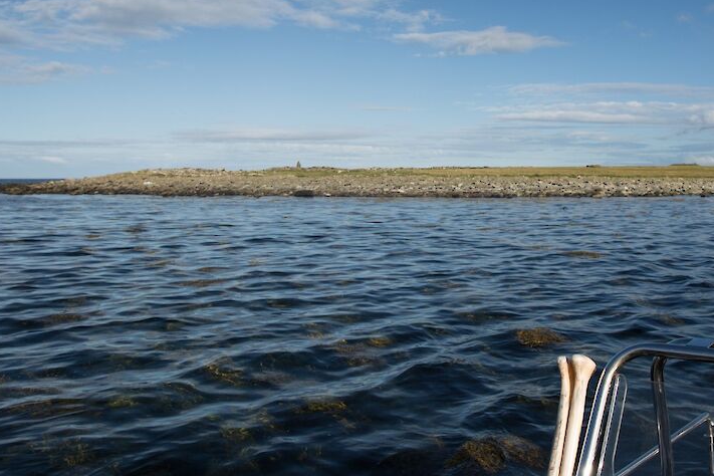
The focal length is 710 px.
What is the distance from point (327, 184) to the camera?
6267 centimetres

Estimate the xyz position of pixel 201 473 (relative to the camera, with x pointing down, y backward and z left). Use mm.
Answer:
(2091, -6657, 1361)

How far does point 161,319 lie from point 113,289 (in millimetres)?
3561

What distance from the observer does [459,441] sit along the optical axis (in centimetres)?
720

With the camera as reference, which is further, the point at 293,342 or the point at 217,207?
the point at 217,207

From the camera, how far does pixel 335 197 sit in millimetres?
52715

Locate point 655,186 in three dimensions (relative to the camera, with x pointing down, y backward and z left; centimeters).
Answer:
(-489, -6474, -2856)

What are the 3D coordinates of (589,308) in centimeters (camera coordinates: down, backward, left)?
(131, -1282, -433)

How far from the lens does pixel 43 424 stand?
312 inches

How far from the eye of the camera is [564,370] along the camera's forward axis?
2.71 m

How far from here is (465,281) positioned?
16.1 meters

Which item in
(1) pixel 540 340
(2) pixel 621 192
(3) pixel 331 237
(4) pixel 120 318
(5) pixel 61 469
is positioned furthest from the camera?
(2) pixel 621 192

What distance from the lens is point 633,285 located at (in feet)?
49.6

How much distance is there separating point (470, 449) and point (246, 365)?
3.84 meters

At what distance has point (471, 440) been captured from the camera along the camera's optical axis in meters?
7.21

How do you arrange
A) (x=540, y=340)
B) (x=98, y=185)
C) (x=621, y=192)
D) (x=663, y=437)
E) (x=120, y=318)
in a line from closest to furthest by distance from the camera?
(x=663, y=437) → (x=540, y=340) → (x=120, y=318) → (x=621, y=192) → (x=98, y=185)

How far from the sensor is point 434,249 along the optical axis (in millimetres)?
22072

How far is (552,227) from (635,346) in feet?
89.5

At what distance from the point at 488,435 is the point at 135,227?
25753mm

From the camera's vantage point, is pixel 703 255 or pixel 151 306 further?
pixel 703 255

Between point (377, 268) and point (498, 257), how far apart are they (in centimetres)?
397

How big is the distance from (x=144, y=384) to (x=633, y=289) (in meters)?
10.1

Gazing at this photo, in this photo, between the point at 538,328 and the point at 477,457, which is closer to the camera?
the point at 477,457
